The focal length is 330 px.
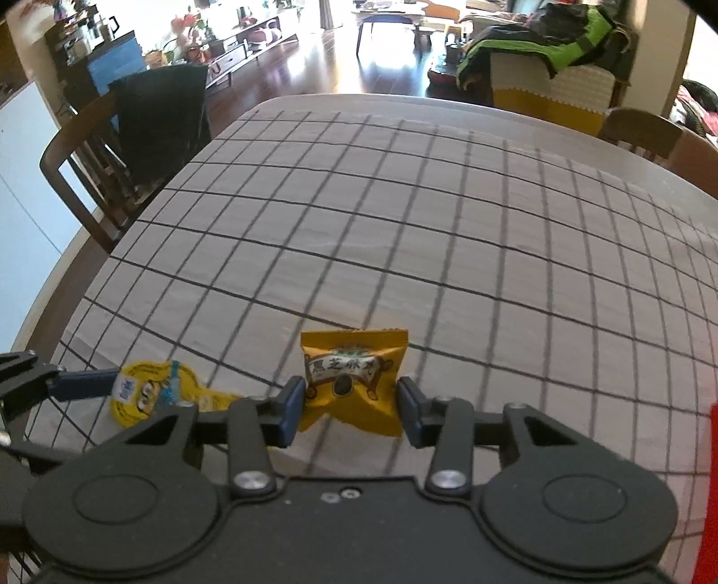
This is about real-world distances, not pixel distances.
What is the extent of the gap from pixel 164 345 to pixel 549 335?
0.261 m

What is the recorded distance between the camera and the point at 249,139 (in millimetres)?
340

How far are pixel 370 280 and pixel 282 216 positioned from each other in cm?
9.7

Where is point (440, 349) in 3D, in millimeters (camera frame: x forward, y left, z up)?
(193, -52, -26)

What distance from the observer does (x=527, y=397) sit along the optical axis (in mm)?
172

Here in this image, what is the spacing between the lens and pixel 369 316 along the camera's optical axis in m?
0.209

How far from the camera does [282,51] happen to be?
289.6cm

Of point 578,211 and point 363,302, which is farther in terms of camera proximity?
point 578,211

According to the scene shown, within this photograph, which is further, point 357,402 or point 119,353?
point 119,353

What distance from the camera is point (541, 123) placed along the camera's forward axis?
335 mm

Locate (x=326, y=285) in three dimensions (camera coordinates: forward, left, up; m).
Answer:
(0.223, 0.017, 0.013)

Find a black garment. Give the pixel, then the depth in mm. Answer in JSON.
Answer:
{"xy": [157, 121], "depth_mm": 717}

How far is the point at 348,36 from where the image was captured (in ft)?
9.956

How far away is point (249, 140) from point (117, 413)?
0.313m

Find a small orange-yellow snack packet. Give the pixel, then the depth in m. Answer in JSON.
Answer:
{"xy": [355, 378], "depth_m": 0.132}

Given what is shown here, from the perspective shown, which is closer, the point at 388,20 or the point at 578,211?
the point at 578,211

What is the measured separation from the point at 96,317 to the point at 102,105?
2.585 feet

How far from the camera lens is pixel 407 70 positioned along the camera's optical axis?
2.310 m

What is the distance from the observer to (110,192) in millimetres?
740
